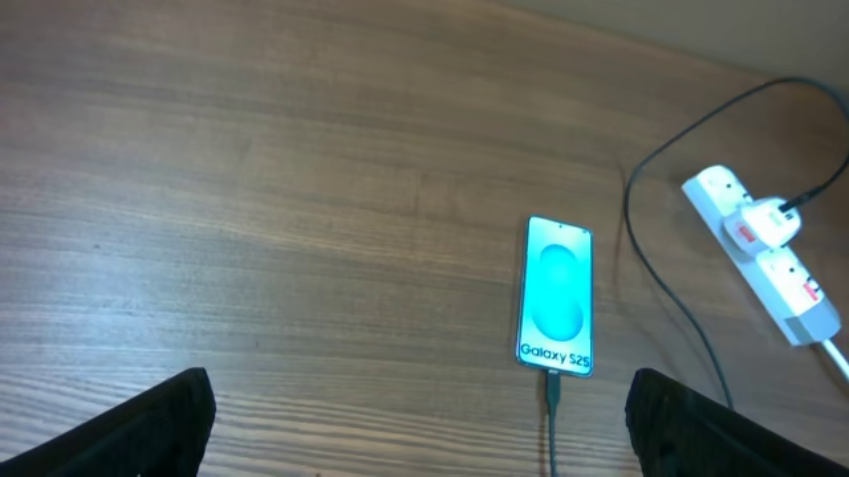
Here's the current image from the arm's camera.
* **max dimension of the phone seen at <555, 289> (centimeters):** 14.3
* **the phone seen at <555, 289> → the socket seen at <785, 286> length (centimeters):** 25.8
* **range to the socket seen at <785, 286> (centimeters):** 44.2
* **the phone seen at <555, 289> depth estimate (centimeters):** 40.0
